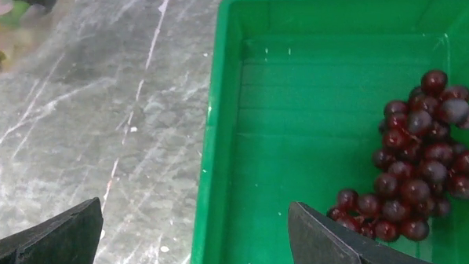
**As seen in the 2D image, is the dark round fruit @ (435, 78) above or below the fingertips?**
above

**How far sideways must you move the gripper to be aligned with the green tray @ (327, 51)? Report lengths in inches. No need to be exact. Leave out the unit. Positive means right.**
5

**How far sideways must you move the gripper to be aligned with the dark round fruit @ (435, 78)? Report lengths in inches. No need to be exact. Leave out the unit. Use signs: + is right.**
8

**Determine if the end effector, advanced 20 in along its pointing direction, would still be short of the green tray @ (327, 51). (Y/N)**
N

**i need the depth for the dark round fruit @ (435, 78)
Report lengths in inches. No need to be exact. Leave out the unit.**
12

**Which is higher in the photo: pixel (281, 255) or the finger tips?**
the finger tips

